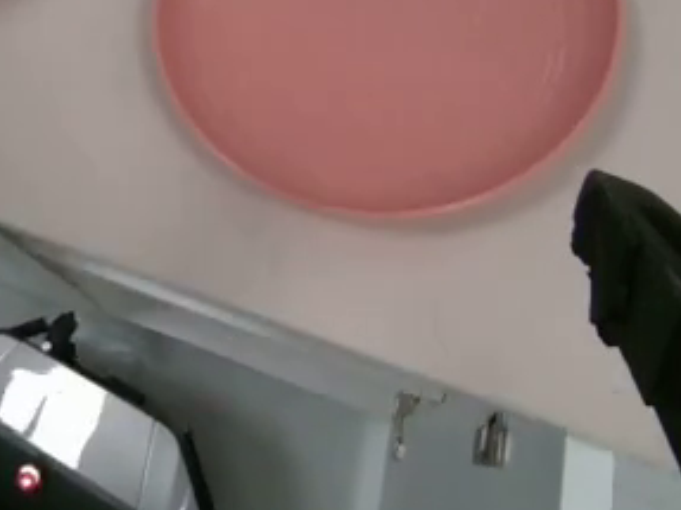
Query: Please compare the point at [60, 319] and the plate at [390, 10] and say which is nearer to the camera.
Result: Closer: the plate at [390, 10]
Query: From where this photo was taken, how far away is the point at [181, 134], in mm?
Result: The camera is 298 millimeters from the point at [181, 134].
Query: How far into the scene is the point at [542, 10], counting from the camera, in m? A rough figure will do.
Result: 0.30 meters or so.
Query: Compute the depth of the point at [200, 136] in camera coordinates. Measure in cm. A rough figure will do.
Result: 29 centimeters, roughly.
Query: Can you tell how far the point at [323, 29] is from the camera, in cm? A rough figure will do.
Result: Estimated at 31 centimeters.
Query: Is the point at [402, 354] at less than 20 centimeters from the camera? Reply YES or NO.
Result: NO.
